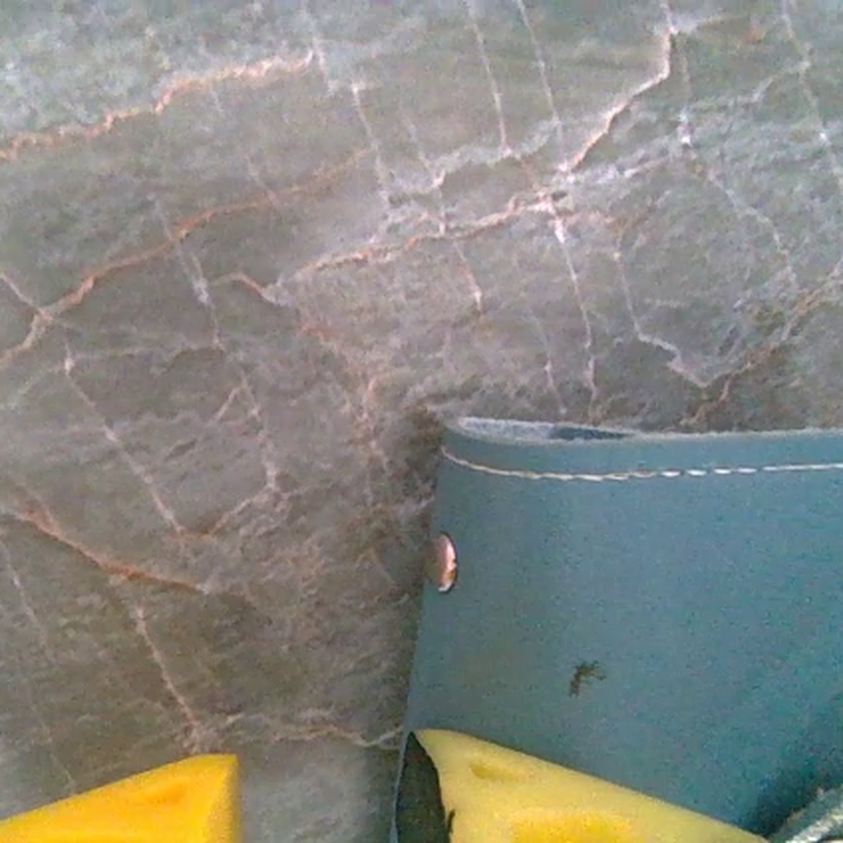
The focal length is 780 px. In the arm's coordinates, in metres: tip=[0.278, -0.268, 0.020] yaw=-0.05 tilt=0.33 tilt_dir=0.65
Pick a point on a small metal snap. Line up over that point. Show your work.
Small metal snap: at (440, 565)
Where the gripper would land: (312, 731)
Offset right in the image ≈ 0.013 m
Offset up in the image ≈ 0.025 m
Image right, in the arm's axes = (cos(yaw), sin(yaw)) = (cos(-0.05), sin(-0.05)) = (0.999, -0.050)
Image up, in the arm's axes = (-sin(yaw), cos(yaw)) = (0.050, 0.999)
Move = offset right × image right + offset up × image up = 0.013 × (0.999, -0.050) + 0.025 × (0.050, 0.999) = (0.014, 0.024) m
New position = tip + move = (0.278, -0.268) + (0.014, 0.024) = (0.292, -0.244) m
Distance to move = √(0.014² + 0.024²) = 0.028 m
Already lined up (within 0.02 m)? 0.028 ≥ 0.02, so no
